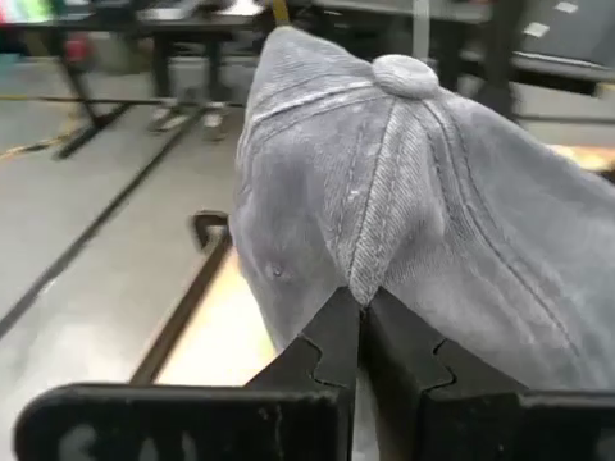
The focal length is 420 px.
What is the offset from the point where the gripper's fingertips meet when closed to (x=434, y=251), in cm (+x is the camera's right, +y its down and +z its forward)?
(2.6, -1.4, 1.8)

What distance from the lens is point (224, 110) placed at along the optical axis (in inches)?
120.59

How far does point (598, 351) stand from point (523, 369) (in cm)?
3.0

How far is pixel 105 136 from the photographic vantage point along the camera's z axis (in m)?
3.01

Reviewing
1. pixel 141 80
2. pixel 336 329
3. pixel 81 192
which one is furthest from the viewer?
pixel 141 80

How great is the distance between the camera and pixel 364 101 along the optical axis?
0.432 ft

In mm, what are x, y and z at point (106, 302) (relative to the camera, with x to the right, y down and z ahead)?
(-862, 312, 1795)

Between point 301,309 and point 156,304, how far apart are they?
5.826 feet

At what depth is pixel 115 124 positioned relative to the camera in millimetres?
3143

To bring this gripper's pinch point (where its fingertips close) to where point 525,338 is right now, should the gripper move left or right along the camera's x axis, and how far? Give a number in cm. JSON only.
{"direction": "right", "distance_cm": 5.6}

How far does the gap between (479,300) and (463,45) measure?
3.223 feet

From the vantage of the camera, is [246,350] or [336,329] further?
[246,350]

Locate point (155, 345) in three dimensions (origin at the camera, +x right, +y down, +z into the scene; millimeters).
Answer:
(-187, 142, 514)

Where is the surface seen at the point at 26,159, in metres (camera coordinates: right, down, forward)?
(-1.927, -0.487, 2.872)

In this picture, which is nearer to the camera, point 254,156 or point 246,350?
point 254,156

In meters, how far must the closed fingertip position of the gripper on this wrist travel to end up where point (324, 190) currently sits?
0.04

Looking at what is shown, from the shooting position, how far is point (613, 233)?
14.6cm

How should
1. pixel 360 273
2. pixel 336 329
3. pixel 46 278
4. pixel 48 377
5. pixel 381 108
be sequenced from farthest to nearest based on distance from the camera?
pixel 46 278, pixel 48 377, pixel 381 108, pixel 360 273, pixel 336 329

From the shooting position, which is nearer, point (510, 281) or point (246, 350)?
point (510, 281)

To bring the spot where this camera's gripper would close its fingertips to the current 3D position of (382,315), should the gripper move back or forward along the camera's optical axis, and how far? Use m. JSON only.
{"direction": "back", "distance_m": 0.024}

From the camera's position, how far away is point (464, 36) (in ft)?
3.07

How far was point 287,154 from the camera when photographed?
12.9 centimetres

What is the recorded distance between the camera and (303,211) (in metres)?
0.12

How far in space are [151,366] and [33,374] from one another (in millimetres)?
1406

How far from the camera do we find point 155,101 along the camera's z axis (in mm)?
3330

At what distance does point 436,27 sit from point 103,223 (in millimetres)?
1932

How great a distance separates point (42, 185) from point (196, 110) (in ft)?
3.81
